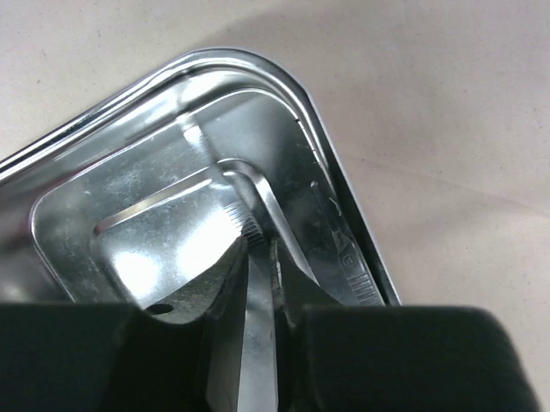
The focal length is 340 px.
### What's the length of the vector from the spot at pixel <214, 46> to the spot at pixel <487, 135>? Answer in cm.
10.9 cm

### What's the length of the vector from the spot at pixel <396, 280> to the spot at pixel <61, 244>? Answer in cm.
15.9 cm

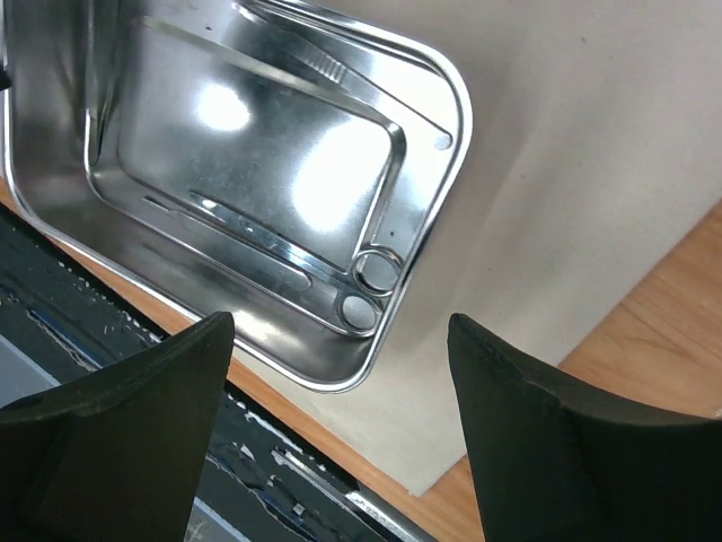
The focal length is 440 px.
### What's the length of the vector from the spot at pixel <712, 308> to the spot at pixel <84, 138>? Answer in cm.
34.9 cm

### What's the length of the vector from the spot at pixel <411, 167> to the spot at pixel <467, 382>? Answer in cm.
11.4 cm

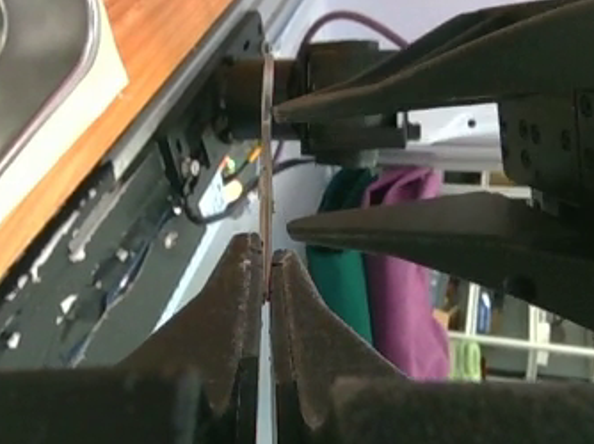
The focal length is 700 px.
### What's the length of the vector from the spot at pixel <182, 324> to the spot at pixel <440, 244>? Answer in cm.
12.2 cm

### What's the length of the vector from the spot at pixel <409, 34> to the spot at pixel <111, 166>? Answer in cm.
50.2 cm

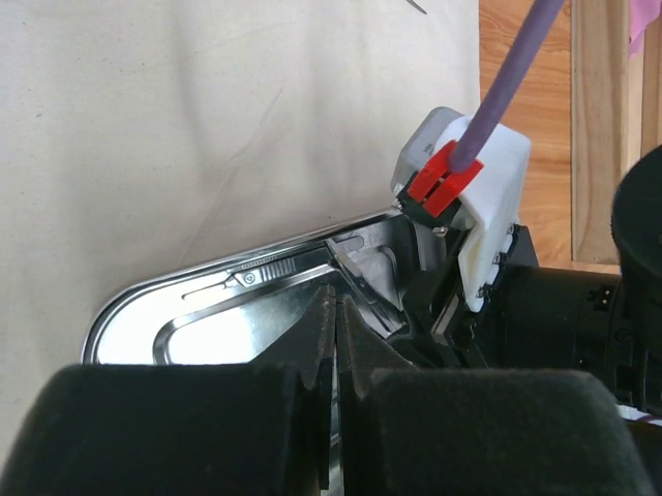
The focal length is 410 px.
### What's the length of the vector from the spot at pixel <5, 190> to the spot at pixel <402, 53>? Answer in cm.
25.2 cm

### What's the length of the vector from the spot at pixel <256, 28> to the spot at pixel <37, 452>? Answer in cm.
23.7 cm

